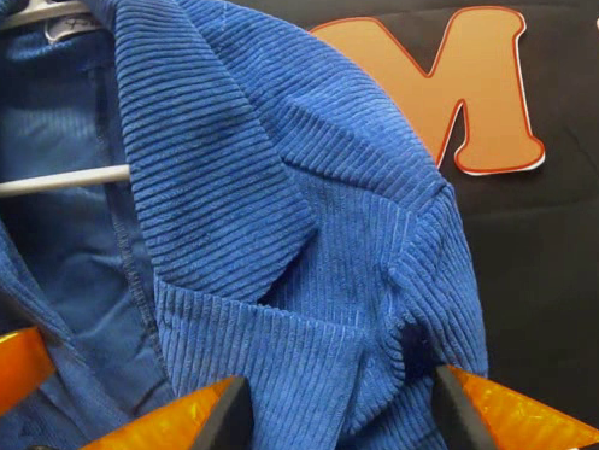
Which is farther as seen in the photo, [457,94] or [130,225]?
[457,94]

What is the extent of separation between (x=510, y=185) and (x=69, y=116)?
594mm

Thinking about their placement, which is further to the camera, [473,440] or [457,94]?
[457,94]

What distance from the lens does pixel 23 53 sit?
5.21 inches

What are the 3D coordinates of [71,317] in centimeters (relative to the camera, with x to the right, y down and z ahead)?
(-11.6, 5.4, 16.7)

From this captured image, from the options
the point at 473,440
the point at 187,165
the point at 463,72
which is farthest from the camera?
the point at 463,72

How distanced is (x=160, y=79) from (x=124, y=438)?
0.136m

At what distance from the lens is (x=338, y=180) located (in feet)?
0.483

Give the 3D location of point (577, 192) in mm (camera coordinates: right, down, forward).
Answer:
(461, -58, 523)

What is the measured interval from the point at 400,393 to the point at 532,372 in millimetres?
697

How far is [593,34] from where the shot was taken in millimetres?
446

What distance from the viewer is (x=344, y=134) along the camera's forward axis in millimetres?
145

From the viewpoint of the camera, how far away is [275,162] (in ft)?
0.481

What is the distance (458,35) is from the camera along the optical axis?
0.504 metres

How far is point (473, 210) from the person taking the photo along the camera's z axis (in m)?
0.572

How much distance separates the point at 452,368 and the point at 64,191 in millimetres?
186

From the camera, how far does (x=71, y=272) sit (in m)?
0.166

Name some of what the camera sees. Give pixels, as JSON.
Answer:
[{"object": "hanger", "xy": [56, 182]}]
